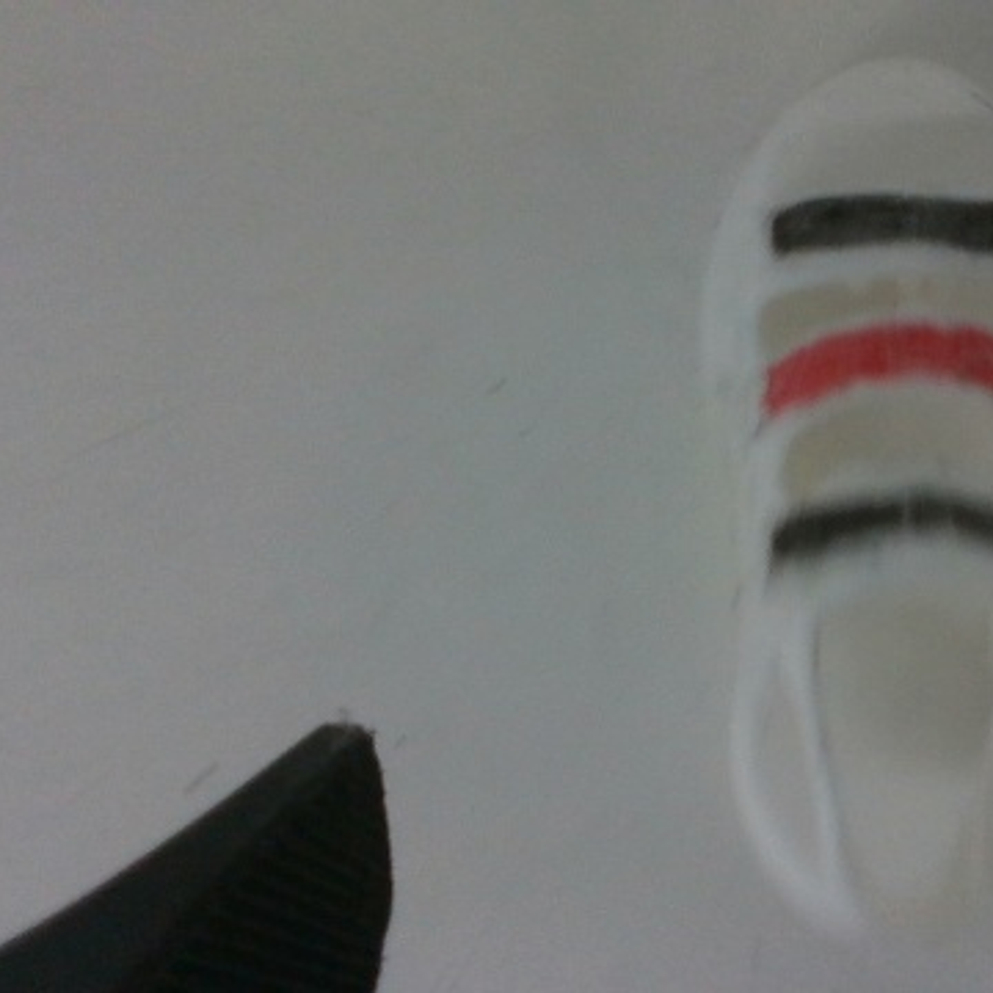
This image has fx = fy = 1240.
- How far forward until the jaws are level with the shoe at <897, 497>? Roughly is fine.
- 55 millimeters
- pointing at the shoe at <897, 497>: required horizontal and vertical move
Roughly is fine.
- 21 millimeters to the right, 15 millimeters up
